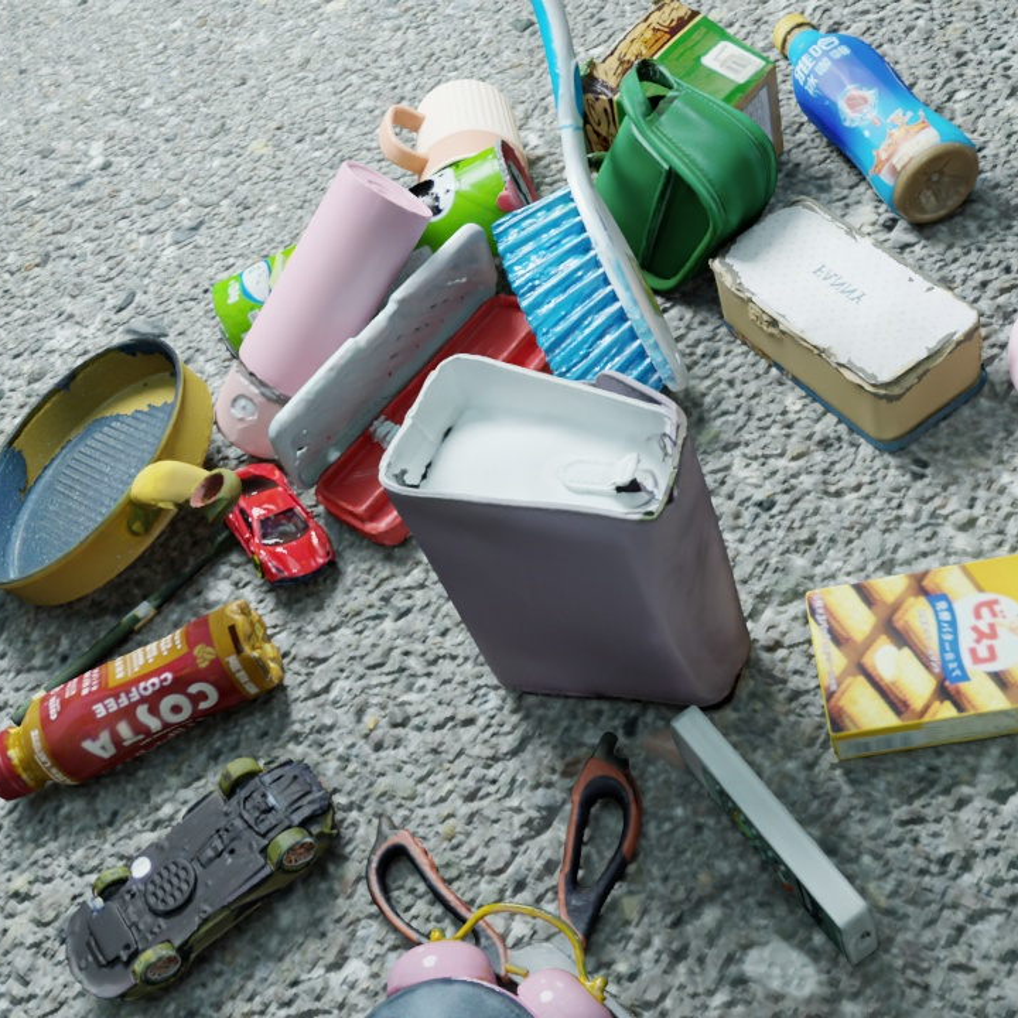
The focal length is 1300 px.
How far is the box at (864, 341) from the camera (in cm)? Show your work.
Opposite edges: (744, 231), (960, 405)
Actual size across the line of sight ≈ 16.9 cm
Apparent size = sqrt((960 - 744)^2 + (405 - 231)^2) = 277 px
Distance = focal length * actual size / apparent size = 1300 * 16.9 / 277 = 79.3 cm
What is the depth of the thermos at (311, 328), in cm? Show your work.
Opposite edges: (395, 181), (239, 450)
Actual size across the line of sight ≈ 20.3 cm
Apparent size = sqrt((395 - 239)^2 + (450 - 181)^2) = 311 px
Distance = focal length * actual size / apparent size = 1300 * 20.3 / 311 = 84.9 cm
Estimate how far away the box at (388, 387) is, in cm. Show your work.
Opposite edges: (490, 245), (291, 484)
Actual size across the line of sight ≈ 19.9 cm
Apparent size = sqrt((490 - 291)^2 + (484 - 245)^2) = 311 px
Distance = focal length * actual size / apparent size = 1300 * 19.9 / 311 = 83.2 cm
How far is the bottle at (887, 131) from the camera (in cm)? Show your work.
Opposite edges: (779, 21), (962, 203)
Actual size across the line of sight ≈ 18.0 cm
Apparent size = sqrt((962 - 779)^2 + (203 - 21)^2) = 258 px
Distance = focal length * actual size / apparent size = 1300 * 18.0 / 258 = 90.7 cm
